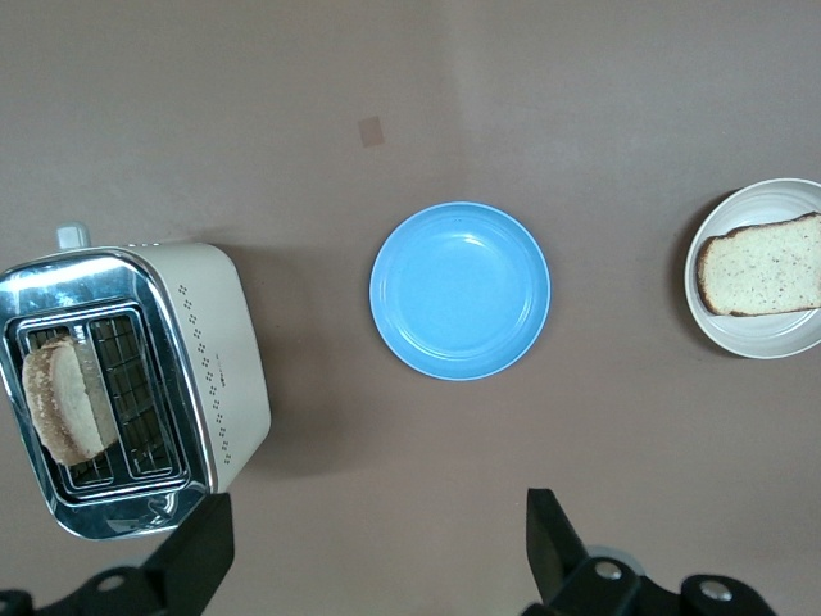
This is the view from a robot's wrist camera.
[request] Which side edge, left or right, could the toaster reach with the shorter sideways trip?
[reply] Left.
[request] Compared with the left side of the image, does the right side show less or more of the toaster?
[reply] Less.
